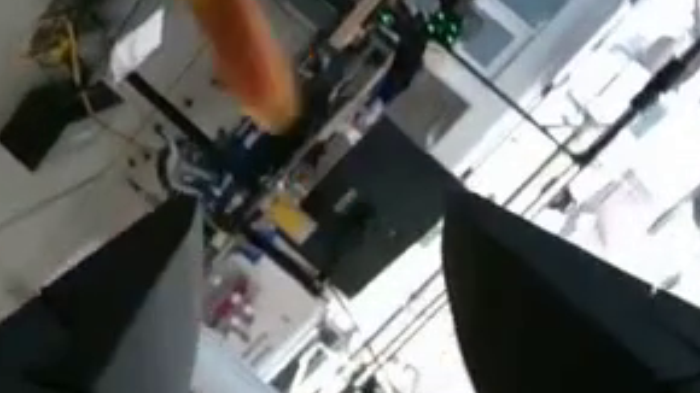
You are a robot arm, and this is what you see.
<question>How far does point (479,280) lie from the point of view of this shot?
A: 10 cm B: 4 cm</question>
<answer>A</answer>
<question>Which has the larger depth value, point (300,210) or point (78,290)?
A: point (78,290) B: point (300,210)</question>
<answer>B</answer>
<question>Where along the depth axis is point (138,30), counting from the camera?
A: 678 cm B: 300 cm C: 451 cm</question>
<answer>B</answer>
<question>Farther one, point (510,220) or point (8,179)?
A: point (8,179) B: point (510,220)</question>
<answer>A</answer>
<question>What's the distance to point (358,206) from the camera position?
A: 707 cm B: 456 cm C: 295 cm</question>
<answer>C</answer>
